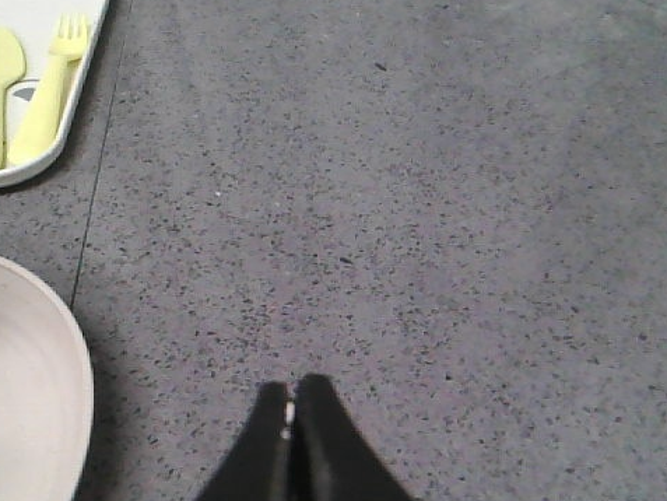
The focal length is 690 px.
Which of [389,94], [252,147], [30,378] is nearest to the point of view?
[30,378]

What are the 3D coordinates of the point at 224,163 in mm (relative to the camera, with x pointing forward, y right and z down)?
(375, -60, -48)

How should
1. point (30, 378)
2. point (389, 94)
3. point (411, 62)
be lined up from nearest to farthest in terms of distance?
point (30, 378)
point (389, 94)
point (411, 62)

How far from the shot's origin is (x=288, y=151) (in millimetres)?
384

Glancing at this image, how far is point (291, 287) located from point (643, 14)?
35.9cm

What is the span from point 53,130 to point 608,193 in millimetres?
298

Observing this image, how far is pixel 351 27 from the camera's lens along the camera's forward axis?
1.610ft

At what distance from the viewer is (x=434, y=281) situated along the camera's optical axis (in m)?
0.315

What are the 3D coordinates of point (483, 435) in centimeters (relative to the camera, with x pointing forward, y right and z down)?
(26.0, 5.5, 6.8)

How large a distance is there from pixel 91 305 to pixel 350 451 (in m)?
0.240

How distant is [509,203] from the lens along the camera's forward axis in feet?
1.167

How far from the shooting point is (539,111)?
0.416m

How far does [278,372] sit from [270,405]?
17.8cm

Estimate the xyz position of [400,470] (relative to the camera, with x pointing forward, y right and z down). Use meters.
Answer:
(0.249, 0.024, 0.078)

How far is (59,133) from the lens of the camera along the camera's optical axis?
0.368 meters

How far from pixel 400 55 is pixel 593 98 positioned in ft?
0.404

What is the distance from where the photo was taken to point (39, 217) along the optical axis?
34.1 centimetres

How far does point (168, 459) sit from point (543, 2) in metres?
0.431

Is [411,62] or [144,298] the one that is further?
[411,62]

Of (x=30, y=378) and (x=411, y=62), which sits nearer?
(x=30, y=378)

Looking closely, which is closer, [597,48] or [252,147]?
[252,147]

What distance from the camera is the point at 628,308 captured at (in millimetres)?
307

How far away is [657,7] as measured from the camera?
0.513 metres
